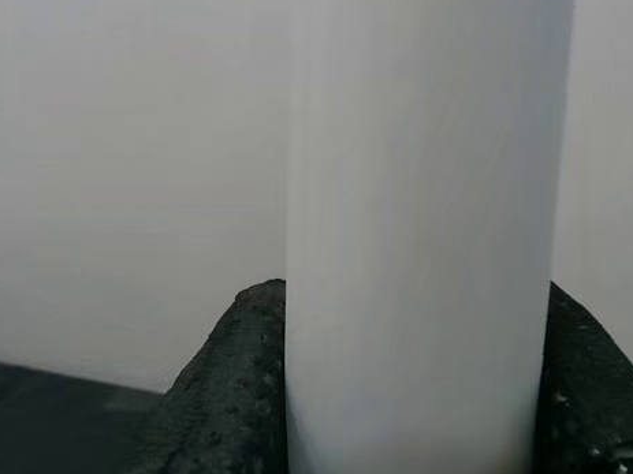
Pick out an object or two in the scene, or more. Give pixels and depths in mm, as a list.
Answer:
- leg (419,261): 57 mm

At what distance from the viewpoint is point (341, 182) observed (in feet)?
0.199

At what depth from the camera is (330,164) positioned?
0.062m

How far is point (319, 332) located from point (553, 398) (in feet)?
0.090

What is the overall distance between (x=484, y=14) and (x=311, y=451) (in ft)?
0.171

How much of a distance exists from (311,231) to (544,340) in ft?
0.107

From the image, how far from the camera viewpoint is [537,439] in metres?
0.064

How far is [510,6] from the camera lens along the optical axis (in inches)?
2.22

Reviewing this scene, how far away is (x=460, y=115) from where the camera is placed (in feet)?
0.186

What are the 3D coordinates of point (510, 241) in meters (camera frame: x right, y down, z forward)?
(0.021, 0.000, 0.059)

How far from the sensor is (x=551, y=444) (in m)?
0.060

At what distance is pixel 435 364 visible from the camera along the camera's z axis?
5.8 cm

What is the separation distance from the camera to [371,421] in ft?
0.199

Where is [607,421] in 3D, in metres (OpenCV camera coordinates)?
(0.030, 0.019, 0.055)
